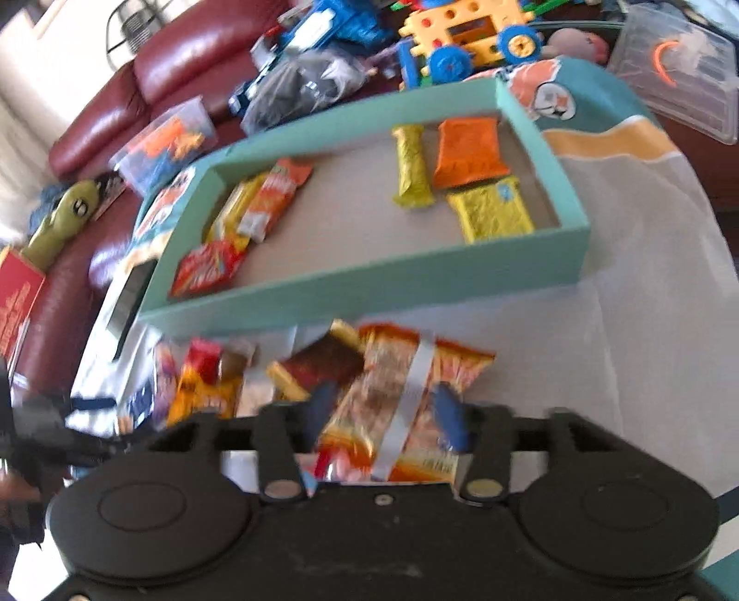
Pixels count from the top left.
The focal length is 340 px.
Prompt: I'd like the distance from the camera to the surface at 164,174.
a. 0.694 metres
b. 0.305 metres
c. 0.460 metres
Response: a.

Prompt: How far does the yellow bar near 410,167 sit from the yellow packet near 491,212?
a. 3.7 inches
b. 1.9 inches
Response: a.

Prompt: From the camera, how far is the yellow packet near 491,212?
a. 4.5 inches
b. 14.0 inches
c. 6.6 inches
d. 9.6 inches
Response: d.

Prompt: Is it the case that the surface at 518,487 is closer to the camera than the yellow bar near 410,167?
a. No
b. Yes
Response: b.

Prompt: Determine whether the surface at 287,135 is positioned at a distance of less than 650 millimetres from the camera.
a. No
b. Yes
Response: b.

